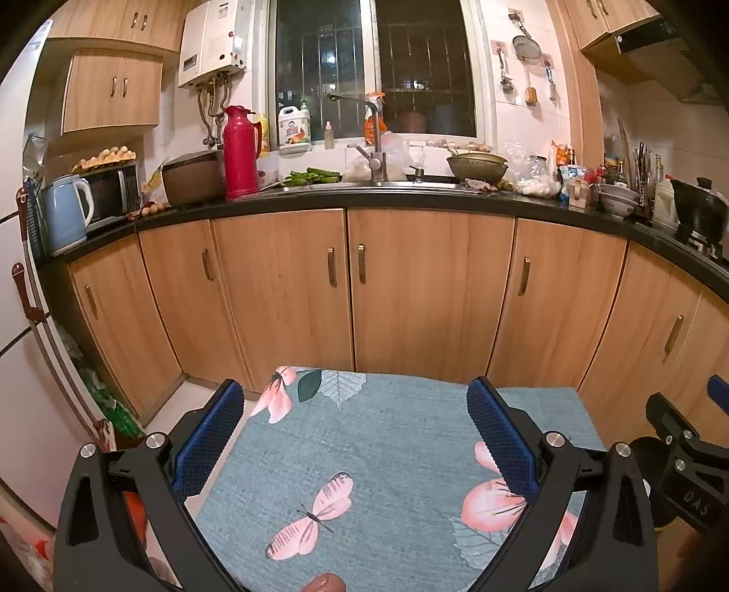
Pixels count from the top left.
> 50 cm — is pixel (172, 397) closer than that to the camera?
No.
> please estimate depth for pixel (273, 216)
68.8 cm.
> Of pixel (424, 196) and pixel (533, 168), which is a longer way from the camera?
Pixel (533, 168).
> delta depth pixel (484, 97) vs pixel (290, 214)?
22.1 cm.
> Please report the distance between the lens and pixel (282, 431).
41.9 cm.
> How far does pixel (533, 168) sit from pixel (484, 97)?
44.6 cm.
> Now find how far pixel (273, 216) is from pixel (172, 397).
100.4 cm.
